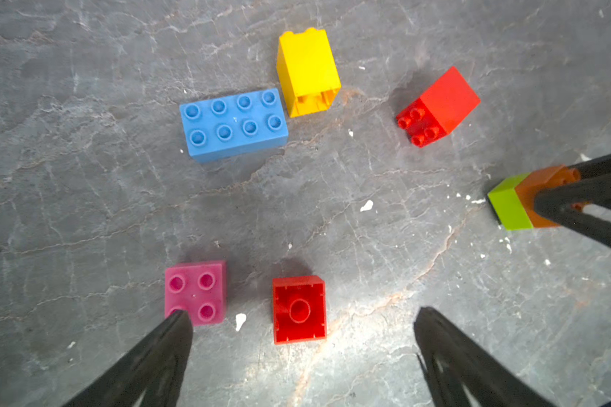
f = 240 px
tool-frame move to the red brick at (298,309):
left: 0.2 centimetres, down: 4.1 centimetres, forward: 4.1 centimetres
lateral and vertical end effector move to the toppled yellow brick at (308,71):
right: 0.4 centimetres, up: 8.1 centimetres
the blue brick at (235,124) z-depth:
15.7 centimetres
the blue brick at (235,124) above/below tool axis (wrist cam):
up: 5.3 centimetres
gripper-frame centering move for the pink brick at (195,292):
left: 6.2 centimetres, down: 2.5 centimetres
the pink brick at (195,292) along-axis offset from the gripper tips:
3.9 centimetres
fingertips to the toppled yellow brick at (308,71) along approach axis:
11.0 centimetres
